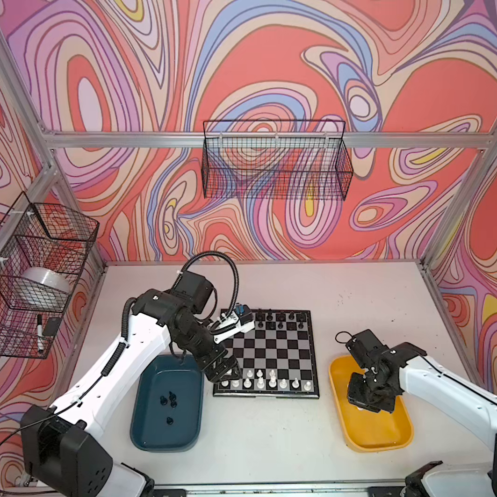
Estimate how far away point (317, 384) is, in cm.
92.5
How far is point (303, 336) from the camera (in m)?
1.021
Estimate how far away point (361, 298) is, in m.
1.141
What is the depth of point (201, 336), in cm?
64.6
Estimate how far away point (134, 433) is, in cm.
79.3
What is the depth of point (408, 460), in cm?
81.6
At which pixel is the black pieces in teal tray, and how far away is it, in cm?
(173, 400), 89.2 cm
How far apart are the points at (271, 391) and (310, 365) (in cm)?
13.3
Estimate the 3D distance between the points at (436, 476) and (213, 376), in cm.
44.6
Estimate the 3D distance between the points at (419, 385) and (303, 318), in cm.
50.5
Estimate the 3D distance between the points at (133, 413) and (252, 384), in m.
0.306
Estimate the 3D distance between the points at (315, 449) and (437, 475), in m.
0.284
